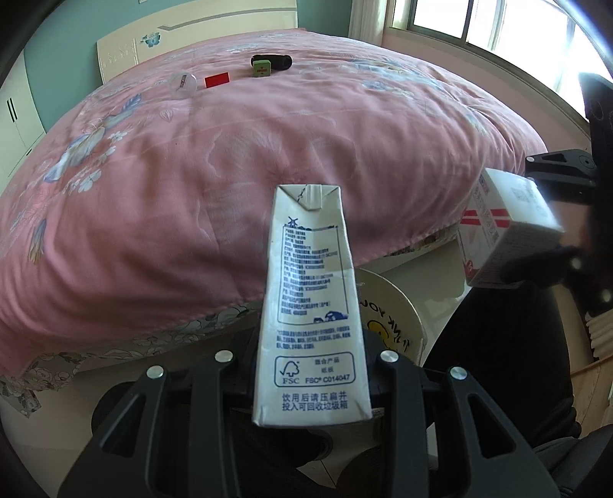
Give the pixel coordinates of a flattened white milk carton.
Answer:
(310, 303)

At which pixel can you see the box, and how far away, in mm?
(506, 234), 78 mm

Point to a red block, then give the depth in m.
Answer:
(217,81), 0.285 m

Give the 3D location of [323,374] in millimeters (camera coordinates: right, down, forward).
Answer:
(5, 39, 69)

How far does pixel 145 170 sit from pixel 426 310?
79.7cm

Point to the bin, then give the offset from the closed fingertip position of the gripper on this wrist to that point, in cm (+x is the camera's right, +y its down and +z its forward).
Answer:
[402, 295], offset (15.9, 3.5, 24.1)

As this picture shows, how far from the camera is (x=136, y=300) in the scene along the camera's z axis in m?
0.17

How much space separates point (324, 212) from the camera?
11.9 centimetres

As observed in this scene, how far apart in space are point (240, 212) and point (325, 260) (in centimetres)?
11.1

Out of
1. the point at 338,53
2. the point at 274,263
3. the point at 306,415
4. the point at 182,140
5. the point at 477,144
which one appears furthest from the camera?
the point at 338,53

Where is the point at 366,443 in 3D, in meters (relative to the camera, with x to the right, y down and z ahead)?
(0.152, 0.499, 0.459)

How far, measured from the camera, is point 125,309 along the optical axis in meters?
0.17

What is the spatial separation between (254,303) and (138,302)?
193 millimetres

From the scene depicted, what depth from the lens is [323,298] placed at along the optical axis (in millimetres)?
89

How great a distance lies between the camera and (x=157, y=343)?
284mm

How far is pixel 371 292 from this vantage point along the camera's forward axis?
1.408 feet

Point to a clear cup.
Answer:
(183,82)

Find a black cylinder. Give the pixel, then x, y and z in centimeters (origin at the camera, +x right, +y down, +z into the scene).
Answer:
(280, 61), at (-5.4, -35.7, 32.3)

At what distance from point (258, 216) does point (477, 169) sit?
307 millimetres

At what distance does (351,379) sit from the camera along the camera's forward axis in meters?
0.07

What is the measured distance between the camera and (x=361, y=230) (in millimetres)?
253

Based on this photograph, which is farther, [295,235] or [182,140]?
[182,140]

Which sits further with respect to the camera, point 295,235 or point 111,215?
point 111,215
